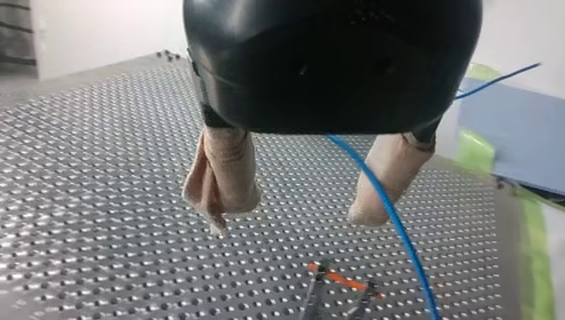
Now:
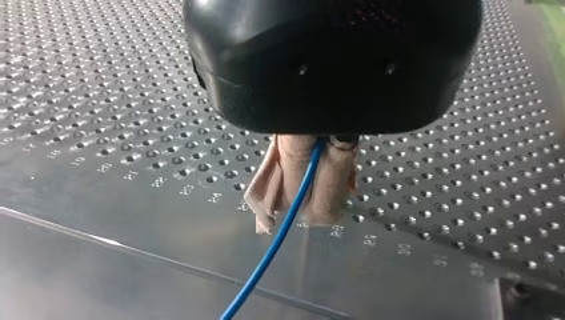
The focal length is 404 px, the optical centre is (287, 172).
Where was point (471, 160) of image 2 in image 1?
out of view
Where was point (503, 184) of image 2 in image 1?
out of view
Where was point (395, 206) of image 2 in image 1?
out of view
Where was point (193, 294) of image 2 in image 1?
out of view
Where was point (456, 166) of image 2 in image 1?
out of view
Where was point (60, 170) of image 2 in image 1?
out of view
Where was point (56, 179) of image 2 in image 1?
out of view
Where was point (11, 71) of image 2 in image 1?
[51, 225]
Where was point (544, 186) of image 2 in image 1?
out of view
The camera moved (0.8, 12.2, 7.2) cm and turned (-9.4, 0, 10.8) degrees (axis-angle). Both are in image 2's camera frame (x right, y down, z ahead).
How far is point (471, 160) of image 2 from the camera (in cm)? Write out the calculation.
In image 1: out of view, so can't triangulate
Estimated depth ≈ 30.9 cm
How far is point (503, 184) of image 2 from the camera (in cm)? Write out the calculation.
In image 1: out of view, so can't triangulate
Estimated depth ≈ 29.0 cm
